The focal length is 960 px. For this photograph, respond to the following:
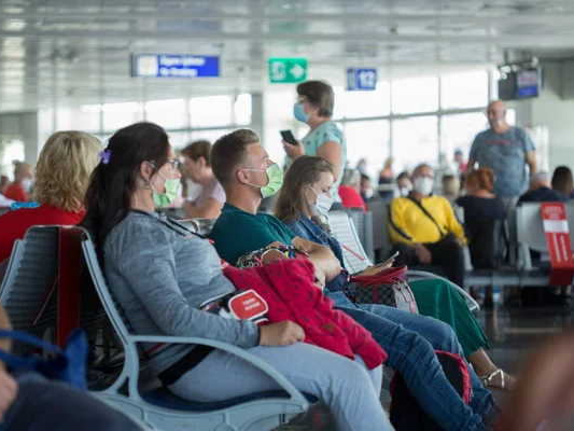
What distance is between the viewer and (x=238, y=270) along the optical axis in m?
2.91

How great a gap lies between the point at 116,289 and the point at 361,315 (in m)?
1.11

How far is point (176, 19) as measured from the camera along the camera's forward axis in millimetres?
15780

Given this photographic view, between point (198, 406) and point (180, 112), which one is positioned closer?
point (198, 406)

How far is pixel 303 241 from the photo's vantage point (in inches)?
156

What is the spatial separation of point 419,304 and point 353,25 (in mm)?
13316

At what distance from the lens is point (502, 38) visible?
61.2 ft

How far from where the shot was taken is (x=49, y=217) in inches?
134

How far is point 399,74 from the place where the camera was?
25764 mm

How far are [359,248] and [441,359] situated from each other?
1.84 m

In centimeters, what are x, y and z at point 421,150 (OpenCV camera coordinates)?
(376, -182, 2673)

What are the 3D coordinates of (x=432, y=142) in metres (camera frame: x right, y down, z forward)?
(3.98, -1.99, 26.23)

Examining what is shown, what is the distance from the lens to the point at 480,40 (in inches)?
725

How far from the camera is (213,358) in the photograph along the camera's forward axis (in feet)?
8.88

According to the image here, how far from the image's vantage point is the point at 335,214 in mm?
5348

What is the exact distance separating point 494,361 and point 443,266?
215cm

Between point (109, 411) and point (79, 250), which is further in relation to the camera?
point (79, 250)

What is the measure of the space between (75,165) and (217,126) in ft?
97.7

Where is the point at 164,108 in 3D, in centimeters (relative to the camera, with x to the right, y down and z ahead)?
(-434, -379, 3372)

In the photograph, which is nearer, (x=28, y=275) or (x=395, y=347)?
(x=28, y=275)

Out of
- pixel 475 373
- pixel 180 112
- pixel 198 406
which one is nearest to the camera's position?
pixel 198 406

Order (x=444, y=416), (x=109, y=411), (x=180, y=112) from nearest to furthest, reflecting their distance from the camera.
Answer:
(x=109, y=411) < (x=444, y=416) < (x=180, y=112)

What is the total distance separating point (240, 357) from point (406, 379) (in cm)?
91
